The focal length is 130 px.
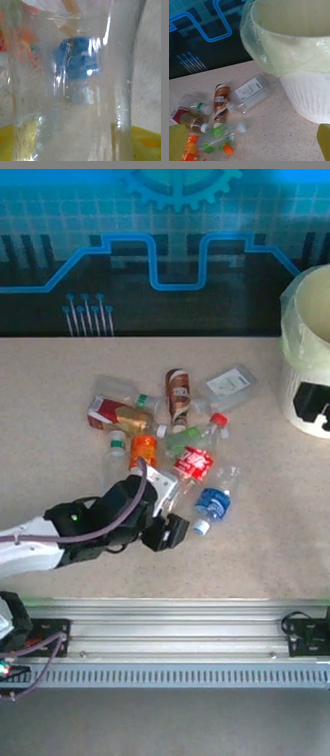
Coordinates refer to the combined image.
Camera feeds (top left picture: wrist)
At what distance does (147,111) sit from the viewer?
0.809 feet

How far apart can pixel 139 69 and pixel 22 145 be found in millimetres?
258

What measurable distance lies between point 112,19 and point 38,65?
19.2 cm

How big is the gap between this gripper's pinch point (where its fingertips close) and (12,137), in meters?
0.041

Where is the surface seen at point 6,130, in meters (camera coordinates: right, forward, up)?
(-0.042, 0.071, -0.029)

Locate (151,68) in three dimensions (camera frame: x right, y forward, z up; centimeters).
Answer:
(14.9, 28.4, 2.5)

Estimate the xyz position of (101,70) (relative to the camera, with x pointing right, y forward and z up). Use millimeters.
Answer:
(36, 233, 17)

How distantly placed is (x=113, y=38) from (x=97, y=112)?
0.158 m

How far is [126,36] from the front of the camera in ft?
0.953

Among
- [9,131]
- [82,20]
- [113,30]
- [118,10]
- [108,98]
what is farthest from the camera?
[118,10]

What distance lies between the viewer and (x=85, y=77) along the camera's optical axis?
21.3 centimetres

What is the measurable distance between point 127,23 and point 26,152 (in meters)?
0.312

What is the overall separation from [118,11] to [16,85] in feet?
0.881

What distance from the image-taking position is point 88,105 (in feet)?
0.670

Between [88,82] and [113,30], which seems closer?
[88,82]

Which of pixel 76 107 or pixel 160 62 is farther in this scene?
pixel 160 62

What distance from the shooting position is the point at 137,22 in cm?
31.6

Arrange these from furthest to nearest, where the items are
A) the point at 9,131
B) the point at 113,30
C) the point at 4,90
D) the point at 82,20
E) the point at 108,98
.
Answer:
1. the point at 113,30
2. the point at 82,20
3. the point at 108,98
4. the point at 4,90
5. the point at 9,131

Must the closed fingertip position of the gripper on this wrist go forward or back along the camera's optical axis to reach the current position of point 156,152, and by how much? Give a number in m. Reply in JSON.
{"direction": "back", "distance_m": 0.035}

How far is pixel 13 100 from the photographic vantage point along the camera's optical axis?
186 millimetres

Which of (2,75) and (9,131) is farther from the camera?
(2,75)

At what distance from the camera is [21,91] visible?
0.183m

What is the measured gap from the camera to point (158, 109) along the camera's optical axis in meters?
0.255

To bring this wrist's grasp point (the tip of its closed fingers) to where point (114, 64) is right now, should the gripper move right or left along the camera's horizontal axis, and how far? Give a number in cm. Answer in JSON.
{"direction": "right", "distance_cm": 7.0}

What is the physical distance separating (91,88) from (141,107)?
0.106 metres

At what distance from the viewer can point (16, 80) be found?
18.8 centimetres

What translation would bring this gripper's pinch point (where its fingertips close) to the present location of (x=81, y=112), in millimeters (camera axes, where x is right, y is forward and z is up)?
(8, 102, -13)
